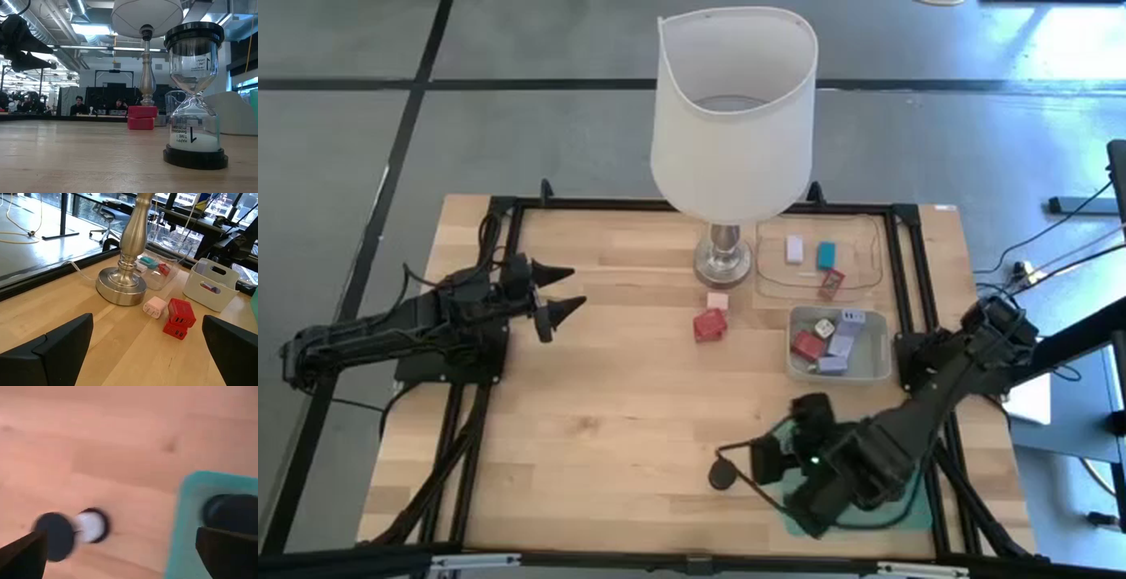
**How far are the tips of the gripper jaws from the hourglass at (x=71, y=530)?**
10.5 centimetres

